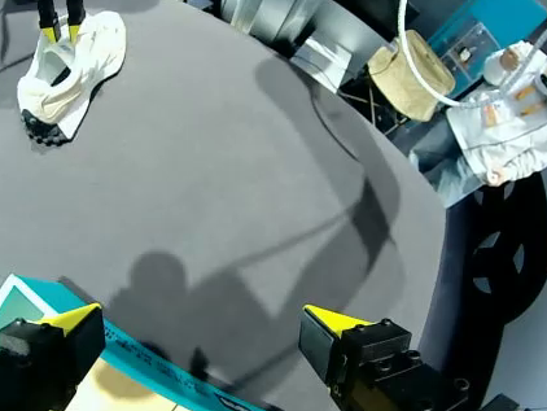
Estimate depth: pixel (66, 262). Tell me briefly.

Pixel (66, 262) sits 27.0 centimeters from the camera.

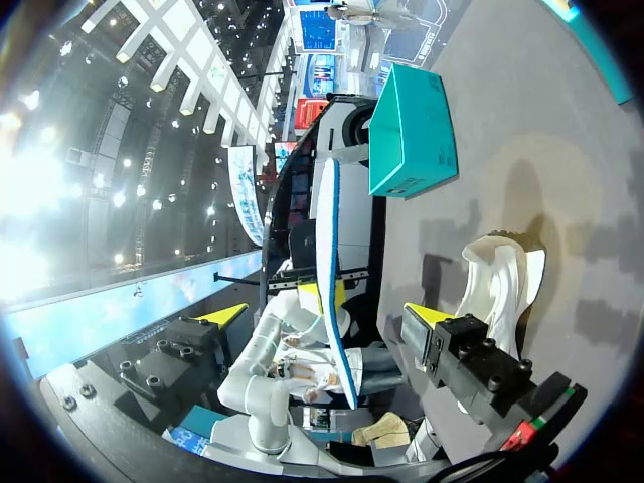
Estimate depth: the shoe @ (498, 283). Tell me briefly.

The shoe @ (498, 283) sits 18.1 centimeters from the camera.

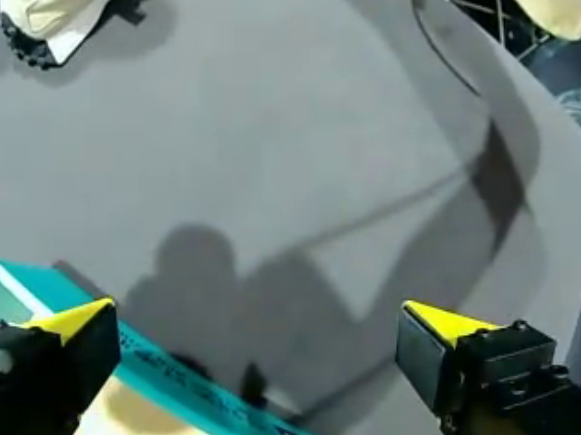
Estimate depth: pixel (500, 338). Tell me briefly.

Pixel (500, 338) sits 8.0 centimeters from the camera.

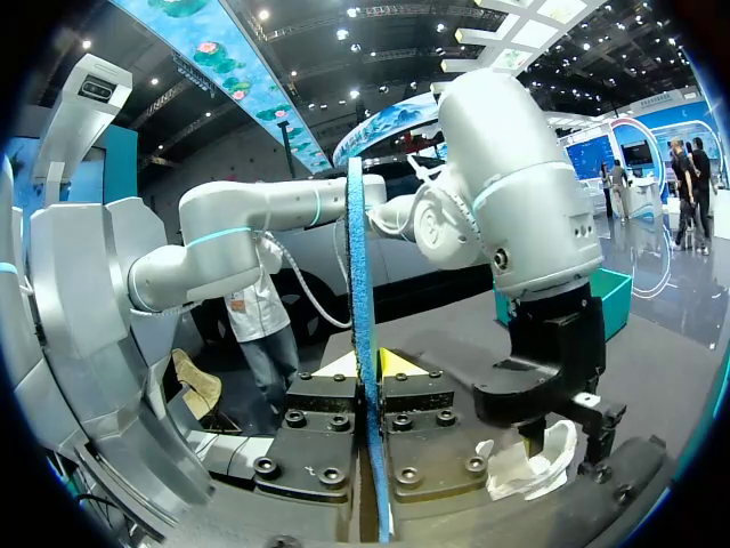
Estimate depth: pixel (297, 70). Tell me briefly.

Pixel (297, 70) sits 423.2 centimeters from the camera.

